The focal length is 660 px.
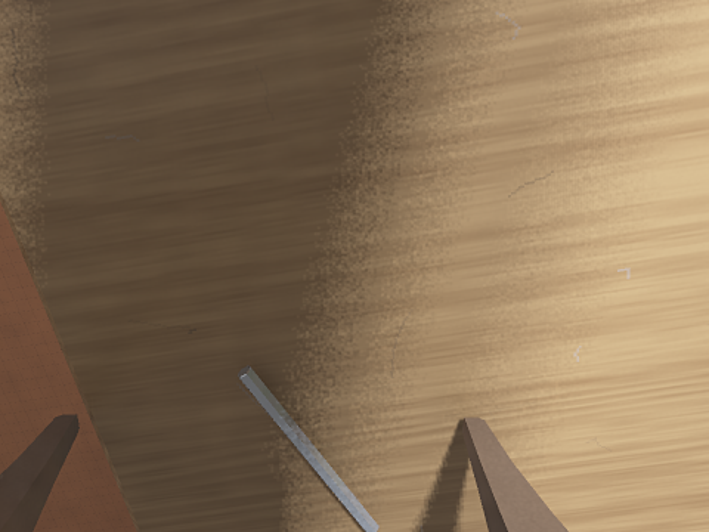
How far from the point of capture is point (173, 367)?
5.13 inches

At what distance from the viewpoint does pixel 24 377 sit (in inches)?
47.82

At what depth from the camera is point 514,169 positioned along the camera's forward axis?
0.115 metres

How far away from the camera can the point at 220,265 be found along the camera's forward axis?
4.76 inches

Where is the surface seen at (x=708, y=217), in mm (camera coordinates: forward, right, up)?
(121, 63, 9)

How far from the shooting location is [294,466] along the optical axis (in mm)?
143

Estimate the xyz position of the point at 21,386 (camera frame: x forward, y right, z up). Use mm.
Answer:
(1223, -634, -229)

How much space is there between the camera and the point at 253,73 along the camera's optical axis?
0.106 meters

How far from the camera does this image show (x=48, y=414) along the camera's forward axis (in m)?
1.255

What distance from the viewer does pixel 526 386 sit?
0.447 ft

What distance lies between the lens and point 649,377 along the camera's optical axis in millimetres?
136
